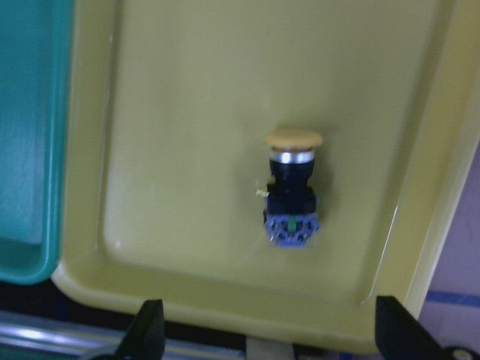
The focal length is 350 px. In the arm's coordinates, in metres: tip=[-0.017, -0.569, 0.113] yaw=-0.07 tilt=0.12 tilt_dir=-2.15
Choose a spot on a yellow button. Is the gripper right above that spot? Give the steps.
Yellow button: pixel (292, 195)
Spot straight below the gripper: (265, 237)
Gap right in the image ~ 0.018 m
Gap up in the image ~ 0.031 m
Image right, in the arm's axes = (cos(yaw), sin(yaw)) = (cos(-0.07), sin(-0.07)) = (0.998, -0.070)
Image up, in the arm's axes = (-sin(yaw), cos(yaw)) = (0.070, 0.998)
Move = gap right * image right + gap up * image up = 0.018 * (0.998, -0.070) + 0.031 * (0.070, 0.998) = (0.020, 0.030) m
Target = tip + move = (-0.017, -0.569) + (0.020, 0.030) = (0.003, -0.539) m
Length of the move = sqrt(0.020**2 + 0.030**2) = 0.036 m
Lined up (within 0.02 m)? 0.036 >= 0.02, so no
